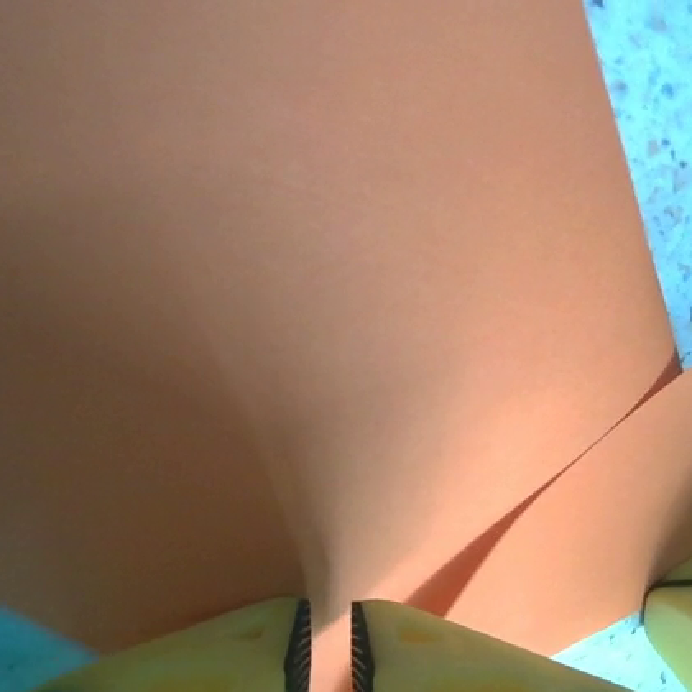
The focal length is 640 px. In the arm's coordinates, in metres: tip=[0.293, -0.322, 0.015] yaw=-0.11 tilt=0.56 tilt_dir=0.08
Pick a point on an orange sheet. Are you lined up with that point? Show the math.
Orange sheet: pixel (207, 308)
Going straight down, the gripper lands at: (317, 613)
Offset right in the image ≈ -0.014 m
Offset up in the image ≈ 0.049 m
Image right, in the arm's axes = (cos(yaw), sin(yaw)) = (cos(-0.11), sin(-0.11)) = (0.994, -0.110)
Image up, in the arm's axes = (-sin(yaw), cos(yaw)) = (0.110, 0.994)
Move = offset right · image right + offset up · image up = -0.014 · (0.994, -0.110) + 0.049 · (0.110, 0.994) = (-0.009, 0.050) m
Goal = tip + move = (0.293, -0.322) + (-0.009, 0.050) = (0.284, -0.272) m
Length of the move = √((-0.009)² + 0.050²) = 0.051 m
Lined up (within 0.02 m)? 0.051 ≥ 0.02, so no
